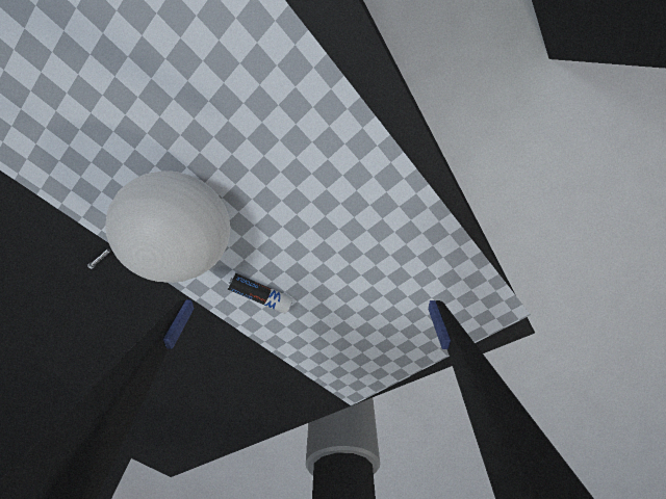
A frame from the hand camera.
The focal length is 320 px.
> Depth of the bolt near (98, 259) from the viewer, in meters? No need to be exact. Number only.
0.25
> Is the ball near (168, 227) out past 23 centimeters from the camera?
Nope
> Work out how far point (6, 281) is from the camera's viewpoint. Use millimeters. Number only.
266
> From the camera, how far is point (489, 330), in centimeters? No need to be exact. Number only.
29
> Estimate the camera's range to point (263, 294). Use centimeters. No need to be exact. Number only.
25
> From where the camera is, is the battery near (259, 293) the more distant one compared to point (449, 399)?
Nope
